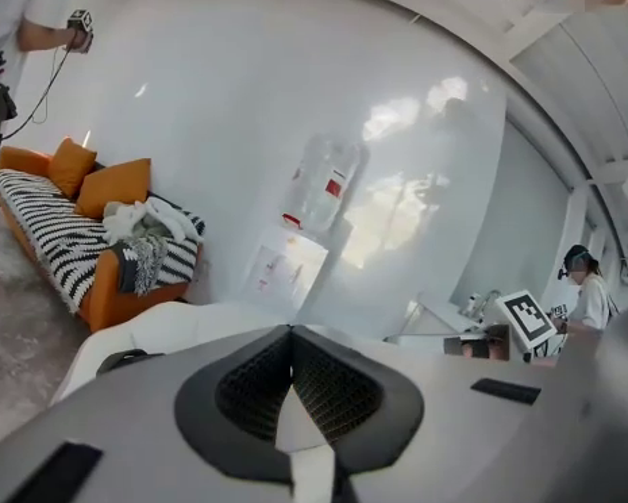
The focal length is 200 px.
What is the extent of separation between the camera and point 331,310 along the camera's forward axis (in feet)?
4.027

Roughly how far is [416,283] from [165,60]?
2333mm

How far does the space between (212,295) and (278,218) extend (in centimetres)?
67.4

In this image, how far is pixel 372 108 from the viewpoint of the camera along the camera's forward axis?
3.443 feet

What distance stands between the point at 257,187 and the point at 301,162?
1.110 ft

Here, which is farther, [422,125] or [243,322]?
[422,125]

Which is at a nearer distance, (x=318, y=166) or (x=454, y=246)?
(x=318, y=166)

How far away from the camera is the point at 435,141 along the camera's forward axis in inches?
43.49

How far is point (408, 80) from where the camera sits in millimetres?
1028

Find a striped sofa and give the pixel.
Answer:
(70, 241)

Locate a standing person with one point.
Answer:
(15, 33)

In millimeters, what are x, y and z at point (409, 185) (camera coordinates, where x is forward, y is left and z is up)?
(1138, -574, 375)

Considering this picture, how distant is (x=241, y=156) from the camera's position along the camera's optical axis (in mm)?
1045

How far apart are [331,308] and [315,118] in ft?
3.691

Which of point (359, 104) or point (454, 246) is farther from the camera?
point (454, 246)

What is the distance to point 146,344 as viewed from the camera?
0.492 meters

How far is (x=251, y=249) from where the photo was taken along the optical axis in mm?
1137

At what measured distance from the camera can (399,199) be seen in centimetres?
114.7

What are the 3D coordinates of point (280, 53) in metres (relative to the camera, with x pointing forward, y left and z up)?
(0.946, 0.176, 1.251)
